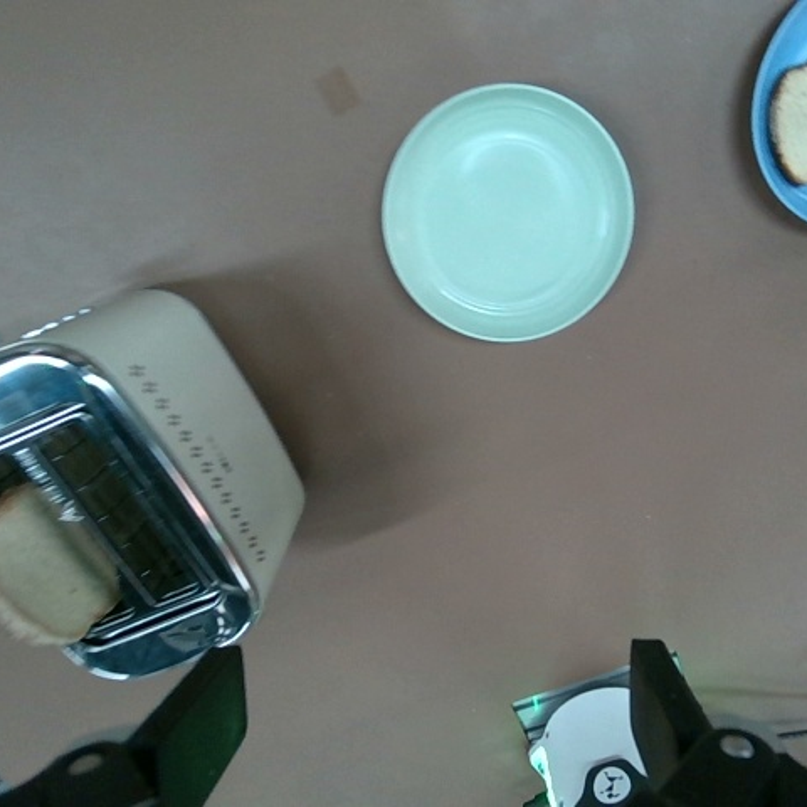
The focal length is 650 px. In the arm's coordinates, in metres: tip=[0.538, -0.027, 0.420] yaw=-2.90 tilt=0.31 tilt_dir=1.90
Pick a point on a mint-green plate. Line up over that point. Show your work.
Mint-green plate: pixel (508, 200)
Spot straight below the gripper: (453, 291)
Error right in the picture ≈ 0.047 m
Error up in the picture ≈ 0.072 m
Picture right, in the arm's axes = (cos(yaw), sin(yaw)) = (cos(-2.90), sin(-2.90)) = (-0.971, -0.239)
Picture up, in the arm's axes = (-sin(yaw), cos(yaw)) = (0.239, -0.971)
Move = error right × picture right + error up × picture up = 0.047 × (-0.971, -0.239) + 0.072 × (0.239, -0.971) = (-0.028, -0.081) m
New position = tip + move = (0.538, -0.027) + (-0.028, -0.081) = (0.510, -0.108) m
Length of the move = √((-0.028)² + (-0.081)²) = 0.086 m
Lined up before moving (within 0.02 m)? 0.086 ≥ 0.02, so no
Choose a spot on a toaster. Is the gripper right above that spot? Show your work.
Toaster: pixel (120, 411)
Spot straight below the gripper: (453, 291)
Error right in the picture ≈ -0.205 m
Error up in the picture ≈ -0.030 m
Picture right, in the arm's axes = (cos(yaw), sin(yaw)) = (cos(-2.90), sin(-2.90)) = (-0.971, -0.239)
Picture up, in the arm's axes = (-sin(yaw), cos(yaw)) = (0.239, -0.971)
Move = error right × picture right + error up × picture up = -0.205 × (-0.971, -0.239) + (-0.030) × (0.239, -0.971) = (0.192, 0.078) m
New position = tip + move = (0.538, -0.027) + (0.192, 0.078) = (0.730, 0.051) m
Length of the move = √(0.192² + 0.078²) = 0.207 m
Lined up (within 0.02 m)? 0.207 ≥ 0.02, so no
